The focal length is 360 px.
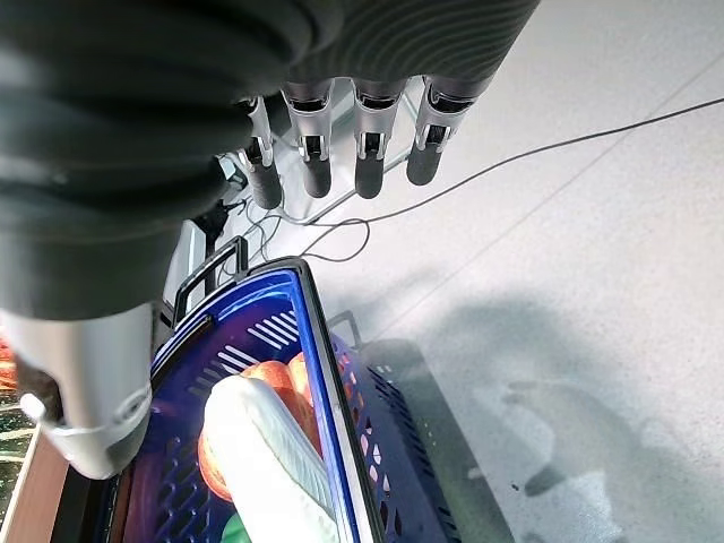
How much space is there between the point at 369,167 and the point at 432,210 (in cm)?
59.6

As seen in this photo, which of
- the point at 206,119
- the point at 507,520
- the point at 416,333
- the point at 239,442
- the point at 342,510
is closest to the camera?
the point at 206,119

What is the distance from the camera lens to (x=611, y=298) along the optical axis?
48.2 centimetres

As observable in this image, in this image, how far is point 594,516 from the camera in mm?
398

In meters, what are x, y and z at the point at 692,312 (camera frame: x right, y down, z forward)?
(0.413, 0.029, 0.425)

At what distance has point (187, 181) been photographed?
0.061 metres

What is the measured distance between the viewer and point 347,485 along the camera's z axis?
234 millimetres

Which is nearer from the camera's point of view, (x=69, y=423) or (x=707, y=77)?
(x=69, y=423)

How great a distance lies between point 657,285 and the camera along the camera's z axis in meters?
0.458

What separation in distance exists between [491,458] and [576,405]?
12.5 cm

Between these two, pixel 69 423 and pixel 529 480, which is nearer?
pixel 69 423

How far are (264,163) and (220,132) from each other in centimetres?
9.6

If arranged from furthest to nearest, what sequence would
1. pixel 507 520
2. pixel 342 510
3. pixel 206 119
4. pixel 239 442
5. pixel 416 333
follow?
pixel 416 333, pixel 507 520, pixel 239 442, pixel 342 510, pixel 206 119

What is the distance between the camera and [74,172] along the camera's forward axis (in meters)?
0.049

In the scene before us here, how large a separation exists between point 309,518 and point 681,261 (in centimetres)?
53.0

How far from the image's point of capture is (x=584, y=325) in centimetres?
48.5

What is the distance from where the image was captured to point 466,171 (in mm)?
729

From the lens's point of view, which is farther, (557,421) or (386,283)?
(386,283)

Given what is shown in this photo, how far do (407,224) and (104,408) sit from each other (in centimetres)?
72.5

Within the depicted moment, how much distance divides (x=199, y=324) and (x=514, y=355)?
43.3 cm

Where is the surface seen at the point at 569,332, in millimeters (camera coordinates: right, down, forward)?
(306, 60, 491)

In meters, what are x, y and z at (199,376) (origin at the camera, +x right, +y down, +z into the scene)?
(-0.195, 0.118, 0.485)

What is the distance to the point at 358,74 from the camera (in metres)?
0.080
